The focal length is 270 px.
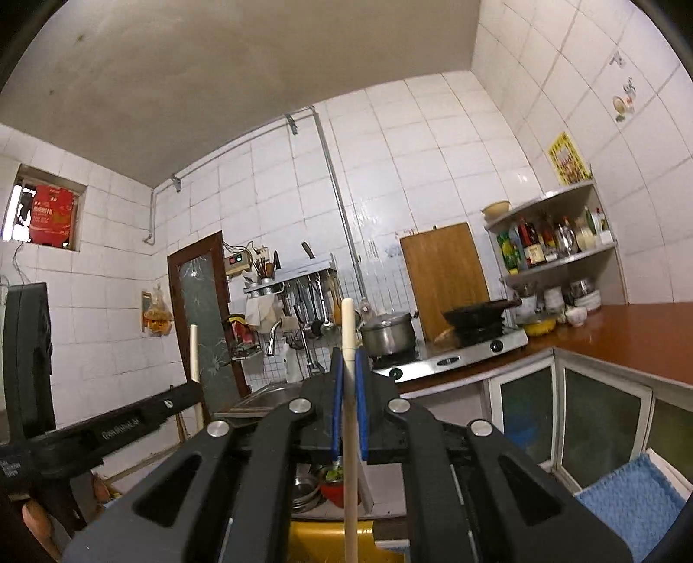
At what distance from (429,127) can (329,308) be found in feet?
4.550

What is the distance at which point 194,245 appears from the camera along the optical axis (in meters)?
1.868

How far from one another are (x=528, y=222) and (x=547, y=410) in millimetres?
954

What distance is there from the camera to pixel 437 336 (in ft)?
4.564

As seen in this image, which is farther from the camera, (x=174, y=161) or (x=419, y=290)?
(x=174, y=161)

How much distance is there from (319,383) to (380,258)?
1.478 metres

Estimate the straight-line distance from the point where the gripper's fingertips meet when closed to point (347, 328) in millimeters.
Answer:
15

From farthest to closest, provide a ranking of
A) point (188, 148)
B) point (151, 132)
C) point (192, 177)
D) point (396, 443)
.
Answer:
point (192, 177) → point (188, 148) → point (151, 132) → point (396, 443)

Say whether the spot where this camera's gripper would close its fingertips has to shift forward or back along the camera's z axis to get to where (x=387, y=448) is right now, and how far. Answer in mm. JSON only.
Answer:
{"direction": "back", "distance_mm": 68}

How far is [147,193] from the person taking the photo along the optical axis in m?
1.979

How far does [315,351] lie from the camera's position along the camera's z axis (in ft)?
5.036

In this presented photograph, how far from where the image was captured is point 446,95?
1.530 meters

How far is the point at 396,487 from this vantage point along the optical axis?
93.6cm

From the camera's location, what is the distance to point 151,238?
1.964 m

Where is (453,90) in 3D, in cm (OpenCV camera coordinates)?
(82.0, -149.0, 152.2)

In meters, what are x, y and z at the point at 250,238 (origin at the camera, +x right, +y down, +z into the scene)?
(-0.666, -0.316, 1.740)

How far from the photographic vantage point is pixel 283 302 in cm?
160.2

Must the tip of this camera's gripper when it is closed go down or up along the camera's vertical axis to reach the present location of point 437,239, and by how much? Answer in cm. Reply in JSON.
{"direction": "up", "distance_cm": 29.7}

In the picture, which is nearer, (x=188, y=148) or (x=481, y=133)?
(x=481, y=133)

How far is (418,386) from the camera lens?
0.925m

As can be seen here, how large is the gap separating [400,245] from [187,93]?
179.6 centimetres

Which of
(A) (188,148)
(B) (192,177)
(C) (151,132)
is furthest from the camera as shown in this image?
(B) (192,177)

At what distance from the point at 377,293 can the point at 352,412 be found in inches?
56.38

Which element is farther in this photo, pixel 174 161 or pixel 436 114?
pixel 174 161

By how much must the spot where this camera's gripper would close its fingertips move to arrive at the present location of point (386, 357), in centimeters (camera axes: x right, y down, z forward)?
(17.6, 29.0, 102.2)

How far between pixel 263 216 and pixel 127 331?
1.439m

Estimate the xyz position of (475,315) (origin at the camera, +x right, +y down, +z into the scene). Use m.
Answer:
(0.550, 0.134, 1.043)
